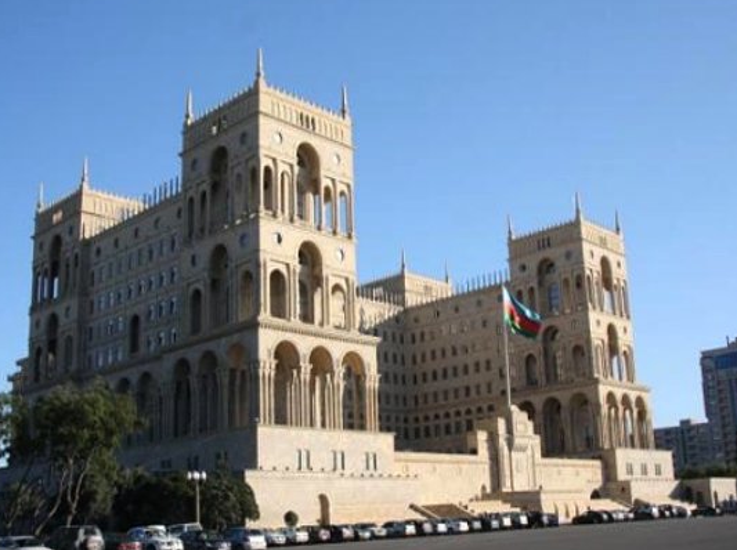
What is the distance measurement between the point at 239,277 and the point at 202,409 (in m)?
11.5

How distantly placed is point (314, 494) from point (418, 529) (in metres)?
8.12

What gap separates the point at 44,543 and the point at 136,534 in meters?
4.17

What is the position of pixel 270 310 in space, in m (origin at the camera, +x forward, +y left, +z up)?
(74.20, 7.63, -2.74)

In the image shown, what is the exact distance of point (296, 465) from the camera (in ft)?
222

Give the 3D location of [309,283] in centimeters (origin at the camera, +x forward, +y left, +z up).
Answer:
(7727, 482, -73)

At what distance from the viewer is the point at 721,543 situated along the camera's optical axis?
3752cm

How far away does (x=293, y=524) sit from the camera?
65.3 metres

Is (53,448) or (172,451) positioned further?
(172,451)

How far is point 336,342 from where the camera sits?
75084mm

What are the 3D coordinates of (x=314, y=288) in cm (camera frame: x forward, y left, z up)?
(7741, 438, -106)

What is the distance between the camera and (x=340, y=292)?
79556 millimetres

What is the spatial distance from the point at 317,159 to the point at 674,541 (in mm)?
46986

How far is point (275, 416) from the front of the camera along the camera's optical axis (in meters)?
74.6

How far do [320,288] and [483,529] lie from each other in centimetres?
2273

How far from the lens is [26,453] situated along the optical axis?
59362 millimetres

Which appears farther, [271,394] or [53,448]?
[271,394]

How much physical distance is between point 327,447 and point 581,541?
29.2m

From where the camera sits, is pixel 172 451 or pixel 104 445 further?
pixel 172 451

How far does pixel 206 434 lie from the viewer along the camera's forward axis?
232 ft

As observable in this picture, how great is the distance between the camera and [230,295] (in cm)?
7465
